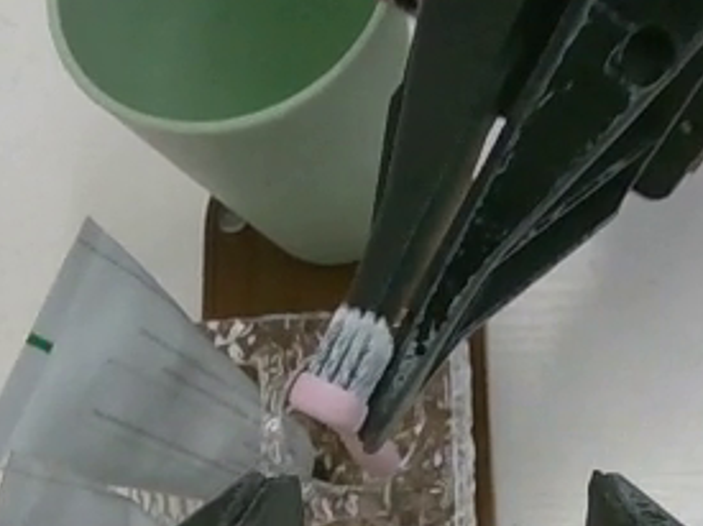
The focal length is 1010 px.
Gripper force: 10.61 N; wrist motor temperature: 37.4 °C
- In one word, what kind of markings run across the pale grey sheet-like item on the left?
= Lines
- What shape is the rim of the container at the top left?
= The rim is round.
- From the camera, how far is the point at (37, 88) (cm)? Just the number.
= 44.2
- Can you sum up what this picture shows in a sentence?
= A dark gripper holds a small item with whitish ridges and a pink end above a brown surface with clear plastic on it, next to a green cup and a pale grey sheet-like item.
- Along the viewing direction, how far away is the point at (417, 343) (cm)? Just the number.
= 16.5
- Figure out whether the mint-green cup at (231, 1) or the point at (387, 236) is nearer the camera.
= point at (387, 236)
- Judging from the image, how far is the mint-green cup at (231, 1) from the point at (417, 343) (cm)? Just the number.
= 17.6
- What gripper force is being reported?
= 10.61 N
